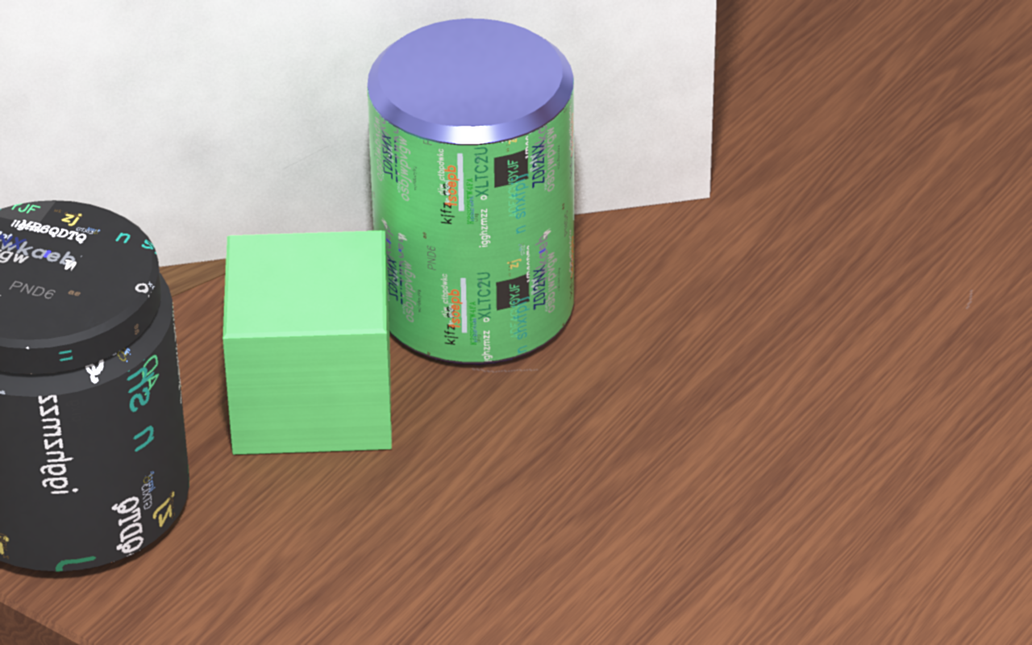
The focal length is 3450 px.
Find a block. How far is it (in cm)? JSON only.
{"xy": [307, 342], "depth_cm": 120.9}
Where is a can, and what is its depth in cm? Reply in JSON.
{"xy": [474, 188], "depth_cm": 122.0}
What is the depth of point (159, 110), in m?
1.277
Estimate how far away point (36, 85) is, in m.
1.260
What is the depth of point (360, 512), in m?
1.219
